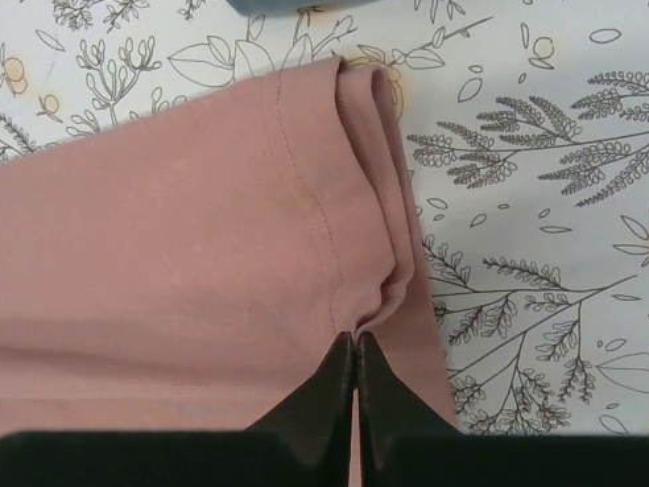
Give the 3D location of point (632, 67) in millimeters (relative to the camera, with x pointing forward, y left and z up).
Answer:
(143, -87, 50)

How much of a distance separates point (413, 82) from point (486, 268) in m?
0.064

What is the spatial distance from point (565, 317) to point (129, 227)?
162 mm

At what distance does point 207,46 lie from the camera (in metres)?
0.185

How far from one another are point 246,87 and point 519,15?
0.090m

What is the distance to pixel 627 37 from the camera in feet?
0.467

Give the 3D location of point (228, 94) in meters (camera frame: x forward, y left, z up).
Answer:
(0.184, 0.033, 0.051)

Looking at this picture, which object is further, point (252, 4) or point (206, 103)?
point (206, 103)

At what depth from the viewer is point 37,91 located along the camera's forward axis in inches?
8.39

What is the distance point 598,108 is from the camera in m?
0.148

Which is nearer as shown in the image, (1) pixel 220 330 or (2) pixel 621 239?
(2) pixel 621 239

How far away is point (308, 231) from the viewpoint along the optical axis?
0.591 ft

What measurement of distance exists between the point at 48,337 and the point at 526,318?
0.642 ft

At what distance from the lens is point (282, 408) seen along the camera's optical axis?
0.295 feet

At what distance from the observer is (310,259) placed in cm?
18.1

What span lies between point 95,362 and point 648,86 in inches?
8.85

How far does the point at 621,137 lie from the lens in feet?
0.482

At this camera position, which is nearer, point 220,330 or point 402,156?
point 402,156

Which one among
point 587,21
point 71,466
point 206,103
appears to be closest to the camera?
point 71,466

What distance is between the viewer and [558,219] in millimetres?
157

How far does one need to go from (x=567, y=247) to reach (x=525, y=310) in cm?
2.4

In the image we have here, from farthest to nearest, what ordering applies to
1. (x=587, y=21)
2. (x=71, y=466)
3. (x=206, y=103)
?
(x=206, y=103) > (x=587, y=21) > (x=71, y=466)

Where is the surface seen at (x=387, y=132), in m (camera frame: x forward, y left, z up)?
(0.169, -0.020, 0.036)
